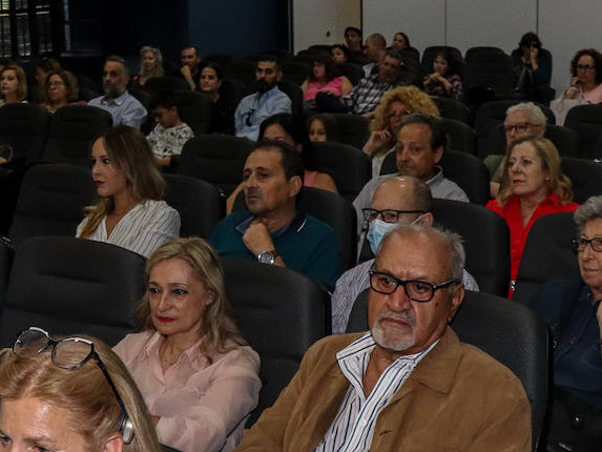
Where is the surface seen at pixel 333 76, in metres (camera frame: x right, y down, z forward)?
(0.29, -1.37, 10.45)

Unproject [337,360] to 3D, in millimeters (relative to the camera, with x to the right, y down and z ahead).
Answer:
(76, 285, 2418)

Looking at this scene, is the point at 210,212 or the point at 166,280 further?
the point at 210,212

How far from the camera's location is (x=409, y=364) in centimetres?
236

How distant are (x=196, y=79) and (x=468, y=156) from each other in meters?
5.64

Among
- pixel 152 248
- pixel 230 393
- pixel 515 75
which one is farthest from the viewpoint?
pixel 515 75

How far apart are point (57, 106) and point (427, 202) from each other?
211 inches

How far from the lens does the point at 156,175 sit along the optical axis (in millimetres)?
4252

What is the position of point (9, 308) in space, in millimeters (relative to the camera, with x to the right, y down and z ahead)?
(-866, 246, 3291)

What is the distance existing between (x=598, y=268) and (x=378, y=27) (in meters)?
12.1

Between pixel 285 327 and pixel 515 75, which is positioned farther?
pixel 515 75

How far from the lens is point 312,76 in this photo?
1021 centimetres

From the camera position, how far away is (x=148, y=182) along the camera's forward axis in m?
4.23

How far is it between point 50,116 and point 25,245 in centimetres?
365

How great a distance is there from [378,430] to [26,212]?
2.85 m

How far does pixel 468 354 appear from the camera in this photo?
2.26 m

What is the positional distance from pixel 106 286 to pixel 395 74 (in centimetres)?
562

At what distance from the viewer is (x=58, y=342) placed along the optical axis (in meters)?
1.66

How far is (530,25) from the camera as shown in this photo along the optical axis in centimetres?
1387

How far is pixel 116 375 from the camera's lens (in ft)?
5.39

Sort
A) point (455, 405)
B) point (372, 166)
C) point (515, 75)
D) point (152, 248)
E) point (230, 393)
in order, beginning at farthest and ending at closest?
point (515, 75), point (372, 166), point (152, 248), point (230, 393), point (455, 405)

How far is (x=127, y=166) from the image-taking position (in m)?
4.16

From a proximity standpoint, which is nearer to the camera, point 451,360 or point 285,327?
point 451,360
